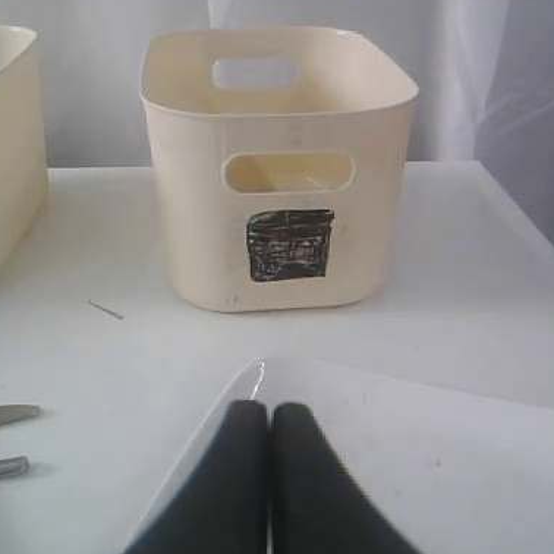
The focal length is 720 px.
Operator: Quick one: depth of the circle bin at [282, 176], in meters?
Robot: 0.629 m
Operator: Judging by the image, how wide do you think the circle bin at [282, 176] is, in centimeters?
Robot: 14.3 cm
